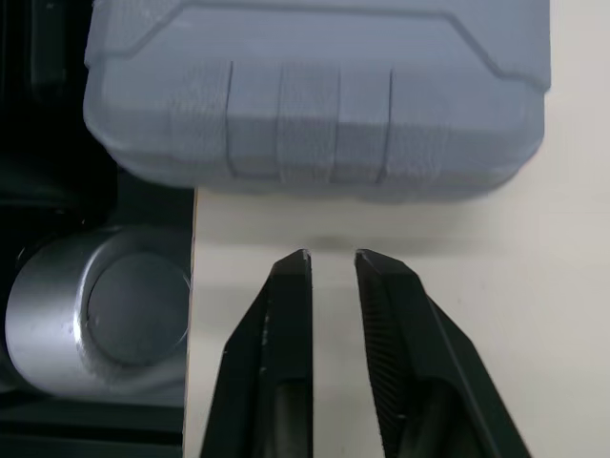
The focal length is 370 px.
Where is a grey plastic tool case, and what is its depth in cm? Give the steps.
Position in the image: (363, 97)
Endpoints: (85, 98), (543, 98)
Size in the image = 543 - 85 = 458 px
Physical size ≈ 10.9 cm
Distance = focal length * physical size / size in the image = 370 * 10.9 / 458 = 8.8 cm
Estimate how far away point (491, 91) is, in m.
0.083
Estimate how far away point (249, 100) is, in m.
0.082
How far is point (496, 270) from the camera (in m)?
0.118
